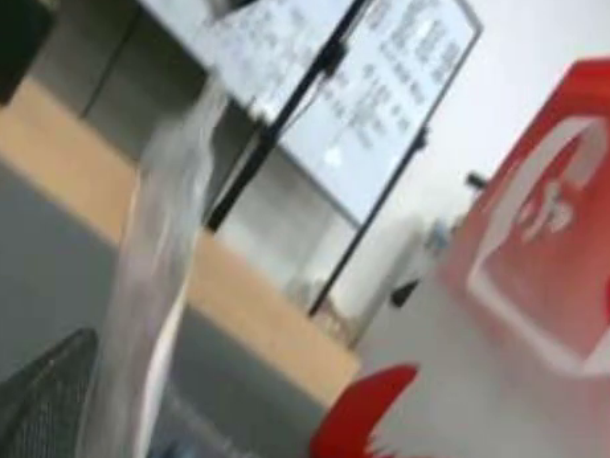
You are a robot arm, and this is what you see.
The z-distance from the camera to pixel (103, 273) is 0.4m.
Between pixel (361, 272) and pixel (369, 54), the more distant from the lens is pixel (361, 272).
The segment joining pixel (344, 244) and pixel (369, 54) has a length of 0.7m.
The estimated depth of pixel (418, 110) from the camera is 2.8m.
Seen from the camera, pixel (602, 236) lies at a depth of 0.3m.
From the viewpoint of this photo, pixel (336, 159) is 2.8m away.
In this image, the depth of pixel (344, 244) is roughly 3.1m.
